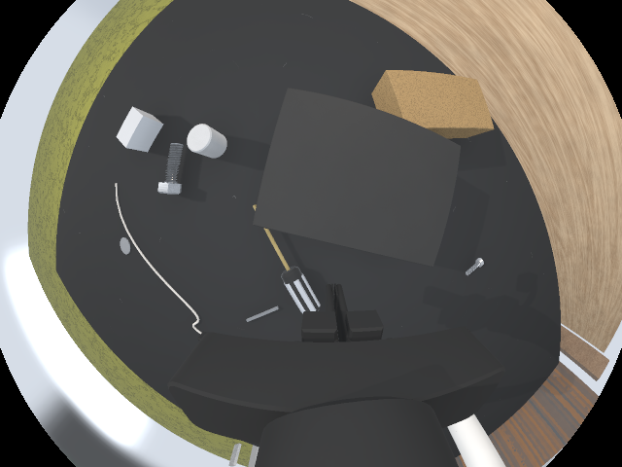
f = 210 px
- Say the move that gets the fingers lined up with the block seen at <139, 130>.
(a) right by 20.4 centimetres / up by 14.8 centimetres (b) left by 20.4 centimetres / up by 14.8 centimetres (c) right by 20.4 centimetres / down by 14.8 centimetres (d) left by 20.4 centimetres / down by 14.8 centimetres
- b
- Project the fingertip-to-bolt seen at <476, 264> vector onto the approach axis: how long is it?
(a) 7.8 centimetres (b) 5.0 centimetres (c) 2.0 centimetres (d) 3.2 centimetres
- a
- Give me the range from the camera to the cylinder.
(a) 14.9 centimetres (b) 9.7 centimetres
- a
- how much do we translate the arm in the plane normal to the approach direction to target the driver bit seen at <262, 313>
(a) left by 7.1 centimetres / down by 6.2 centimetres (b) left by 7.1 centimetres / up by 6.2 centimetres (c) right by 7.1 centimetres / down by 6.2 centimetres (d) right by 7.1 centimetres / up by 6.2 centimetres
- a
- if the hand moves 8 centimetres straight ahead, does it still fall short of the block seen at <139, 130>
(a) Yes (b) No
- b
